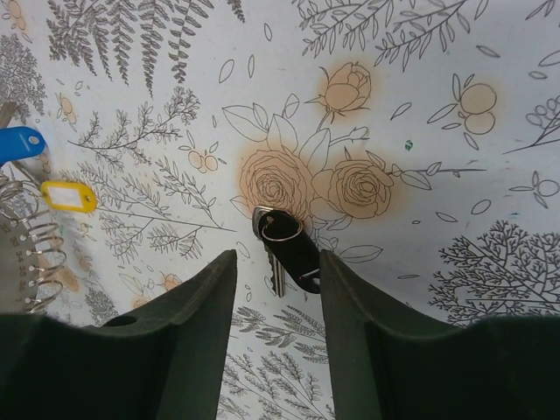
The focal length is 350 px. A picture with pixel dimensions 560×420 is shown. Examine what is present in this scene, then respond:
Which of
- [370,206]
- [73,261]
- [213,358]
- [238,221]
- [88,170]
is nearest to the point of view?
[213,358]

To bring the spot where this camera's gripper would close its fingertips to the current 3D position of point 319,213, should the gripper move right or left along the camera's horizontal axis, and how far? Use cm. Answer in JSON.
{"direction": "right", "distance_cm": 1.9}

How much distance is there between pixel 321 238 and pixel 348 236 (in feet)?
0.044

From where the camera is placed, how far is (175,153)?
0.185 metres

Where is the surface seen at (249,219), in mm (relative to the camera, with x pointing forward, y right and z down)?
(178, -16, 3)

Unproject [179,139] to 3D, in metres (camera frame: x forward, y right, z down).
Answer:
(0.180, -0.053, -0.039)

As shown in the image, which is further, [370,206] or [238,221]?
[238,221]

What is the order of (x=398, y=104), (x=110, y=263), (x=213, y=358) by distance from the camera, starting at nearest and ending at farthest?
(x=213, y=358)
(x=398, y=104)
(x=110, y=263)

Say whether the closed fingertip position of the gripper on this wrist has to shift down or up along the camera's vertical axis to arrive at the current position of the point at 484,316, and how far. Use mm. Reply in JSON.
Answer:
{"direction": "down", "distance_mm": 22}

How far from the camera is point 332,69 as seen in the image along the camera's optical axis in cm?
12.9

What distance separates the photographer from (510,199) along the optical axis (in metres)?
0.117

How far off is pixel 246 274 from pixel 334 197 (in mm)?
75

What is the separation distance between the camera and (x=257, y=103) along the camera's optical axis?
0.491 feet

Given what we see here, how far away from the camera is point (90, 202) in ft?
0.788

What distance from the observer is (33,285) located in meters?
0.254

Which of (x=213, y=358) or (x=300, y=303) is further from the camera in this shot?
(x=300, y=303)

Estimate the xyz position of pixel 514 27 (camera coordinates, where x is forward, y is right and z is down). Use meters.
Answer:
(0.099, 0.068, -0.054)

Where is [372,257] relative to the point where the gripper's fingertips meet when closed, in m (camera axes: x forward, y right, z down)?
(0.003, 0.042, 0.000)

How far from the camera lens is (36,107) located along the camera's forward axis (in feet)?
0.761

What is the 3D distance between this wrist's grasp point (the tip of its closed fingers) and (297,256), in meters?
0.018

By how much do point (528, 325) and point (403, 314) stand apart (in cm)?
4.8

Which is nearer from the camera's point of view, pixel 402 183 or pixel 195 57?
pixel 402 183

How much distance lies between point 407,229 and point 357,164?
33mm

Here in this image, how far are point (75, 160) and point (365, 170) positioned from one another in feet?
0.655

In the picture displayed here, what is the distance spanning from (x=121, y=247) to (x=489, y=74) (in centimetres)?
23.9

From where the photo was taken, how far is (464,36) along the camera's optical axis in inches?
4.17

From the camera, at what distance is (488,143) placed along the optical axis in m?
0.114
